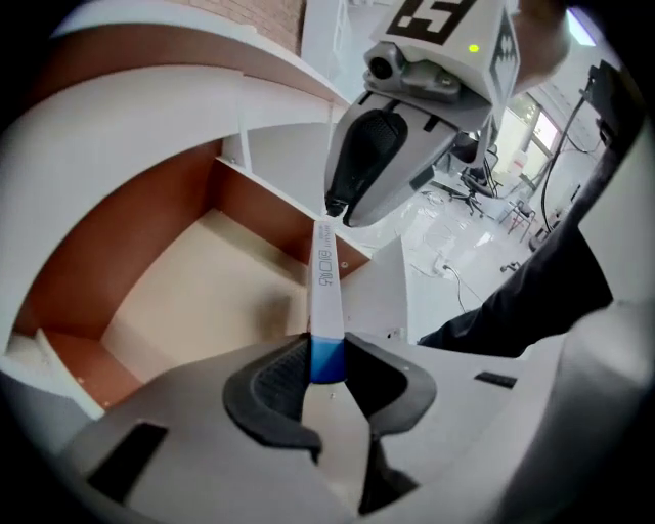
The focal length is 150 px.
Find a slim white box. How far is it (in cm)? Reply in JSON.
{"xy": [323, 275], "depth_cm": 12.1}
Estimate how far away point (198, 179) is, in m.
0.156
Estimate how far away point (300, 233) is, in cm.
22.1
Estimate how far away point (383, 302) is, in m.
0.177
